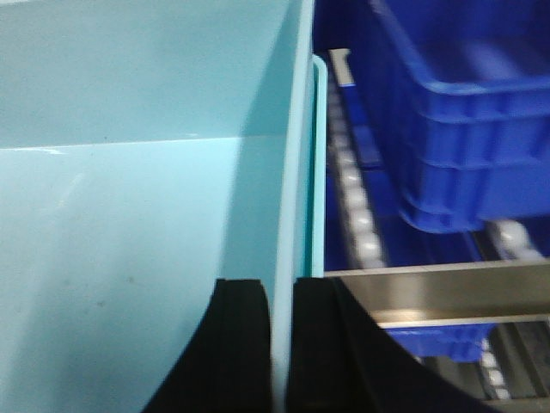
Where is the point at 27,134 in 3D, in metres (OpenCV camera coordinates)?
(-0.148, -0.034, 0.256)

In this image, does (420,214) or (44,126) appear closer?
(44,126)

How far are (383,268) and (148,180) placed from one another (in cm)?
26.2

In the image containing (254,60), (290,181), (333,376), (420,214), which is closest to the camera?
(333,376)

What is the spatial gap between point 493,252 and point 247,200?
32.2 centimetres

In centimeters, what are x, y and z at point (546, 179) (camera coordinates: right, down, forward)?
(25.9, -1.2, 40.8)

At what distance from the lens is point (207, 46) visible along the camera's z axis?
0.215m

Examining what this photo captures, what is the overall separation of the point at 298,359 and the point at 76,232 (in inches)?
7.53

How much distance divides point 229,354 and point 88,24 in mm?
183

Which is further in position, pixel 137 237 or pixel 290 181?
pixel 137 237

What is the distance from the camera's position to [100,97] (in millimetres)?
240

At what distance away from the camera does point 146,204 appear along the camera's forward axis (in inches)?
9.09

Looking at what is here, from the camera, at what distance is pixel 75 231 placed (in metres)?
0.239

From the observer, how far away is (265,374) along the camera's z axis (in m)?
0.078

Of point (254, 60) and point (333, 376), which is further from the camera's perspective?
point (254, 60)

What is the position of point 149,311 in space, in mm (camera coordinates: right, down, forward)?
(-63, 60, 215)

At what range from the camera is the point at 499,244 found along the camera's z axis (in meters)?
0.439

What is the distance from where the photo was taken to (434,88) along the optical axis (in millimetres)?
352

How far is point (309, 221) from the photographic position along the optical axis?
20.0 centimetres

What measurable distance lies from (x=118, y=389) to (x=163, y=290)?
49mm

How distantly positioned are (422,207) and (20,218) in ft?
1.186

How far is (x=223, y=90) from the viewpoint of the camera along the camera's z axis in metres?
0.232

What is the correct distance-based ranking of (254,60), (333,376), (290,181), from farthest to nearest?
(254,60)
(290,181)
(333,376)
